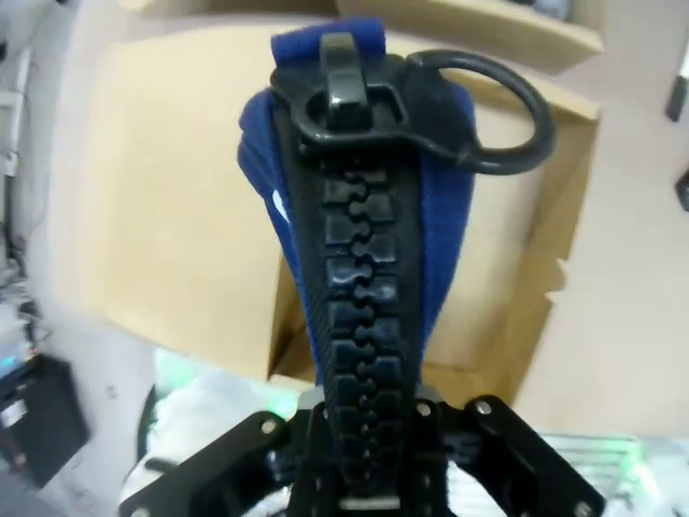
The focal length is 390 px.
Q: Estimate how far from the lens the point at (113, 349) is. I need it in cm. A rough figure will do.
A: Approximately 154cm.
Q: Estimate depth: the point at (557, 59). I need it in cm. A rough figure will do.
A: Its depth is about 23cm.
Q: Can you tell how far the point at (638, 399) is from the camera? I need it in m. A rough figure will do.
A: About 0.33m.
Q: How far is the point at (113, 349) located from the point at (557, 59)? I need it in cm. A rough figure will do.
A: It's about 187cm.
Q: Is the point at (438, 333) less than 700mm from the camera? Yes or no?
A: Yes.
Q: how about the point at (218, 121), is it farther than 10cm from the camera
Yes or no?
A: Yes.
